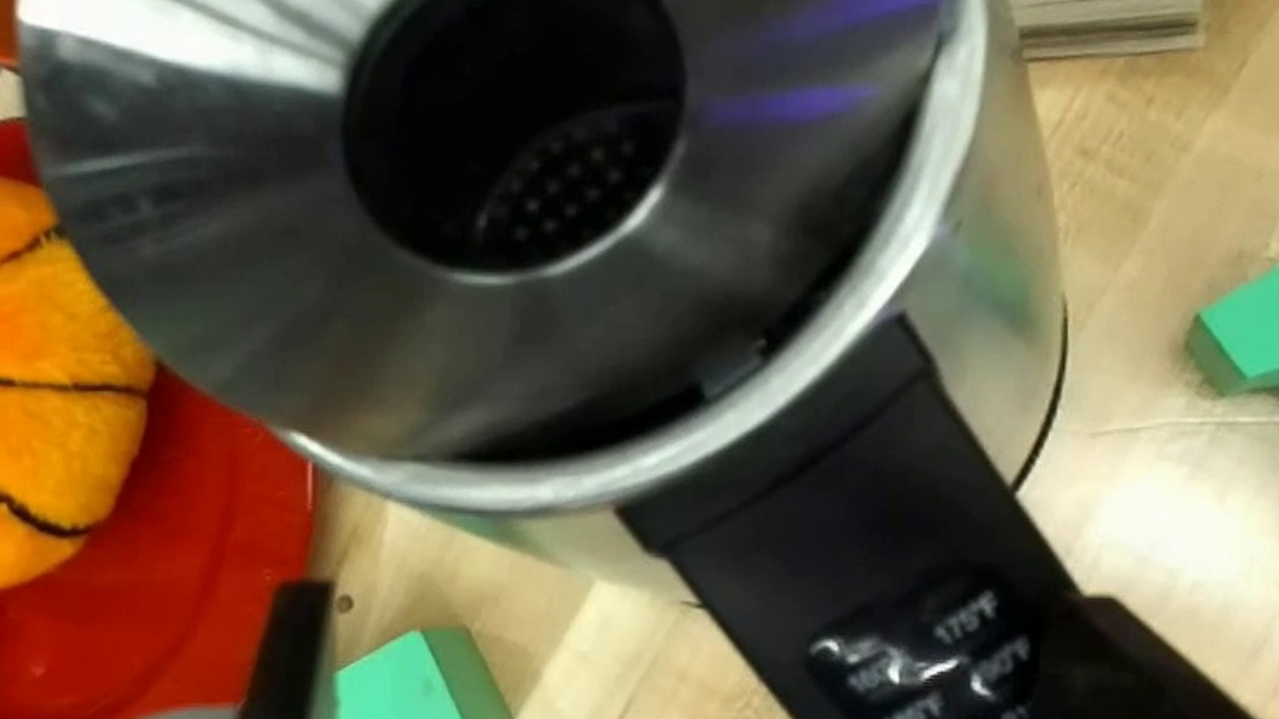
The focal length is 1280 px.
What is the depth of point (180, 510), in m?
0.434
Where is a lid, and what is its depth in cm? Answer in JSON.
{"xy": [465, 114], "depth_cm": 14.3}
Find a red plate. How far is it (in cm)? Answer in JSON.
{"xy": [116, 643], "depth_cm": 44.4}
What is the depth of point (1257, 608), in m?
0.318
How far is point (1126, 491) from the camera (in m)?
0.331
